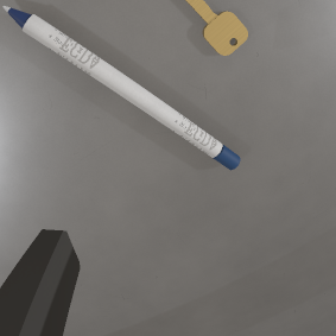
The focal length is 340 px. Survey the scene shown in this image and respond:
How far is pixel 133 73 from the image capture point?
15.9cm

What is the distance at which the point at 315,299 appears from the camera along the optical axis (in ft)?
0.89

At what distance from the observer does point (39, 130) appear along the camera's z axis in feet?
0.55

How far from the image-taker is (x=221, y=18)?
147 millimetres

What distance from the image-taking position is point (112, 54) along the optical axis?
15.4 centimetres

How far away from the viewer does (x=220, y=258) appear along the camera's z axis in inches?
8.93

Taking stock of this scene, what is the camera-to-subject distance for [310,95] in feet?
0.57

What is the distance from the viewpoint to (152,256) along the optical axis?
219 mm

